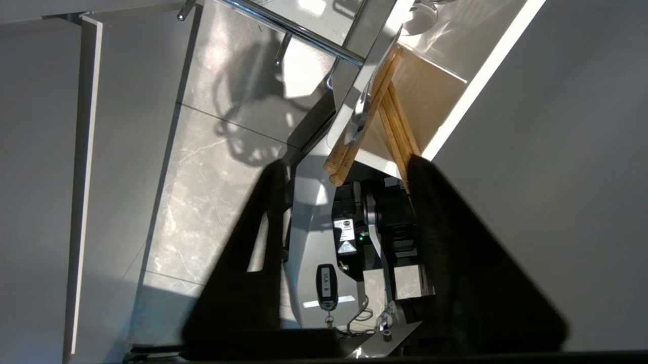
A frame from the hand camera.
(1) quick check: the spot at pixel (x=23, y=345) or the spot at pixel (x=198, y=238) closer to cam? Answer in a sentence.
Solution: The spot at pixel (x=23, y=345) is in front.
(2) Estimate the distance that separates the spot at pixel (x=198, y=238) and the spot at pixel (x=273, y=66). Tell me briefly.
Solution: Straight line: 0.57m.
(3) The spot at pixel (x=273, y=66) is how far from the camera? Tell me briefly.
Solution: 0.76m, roughly.
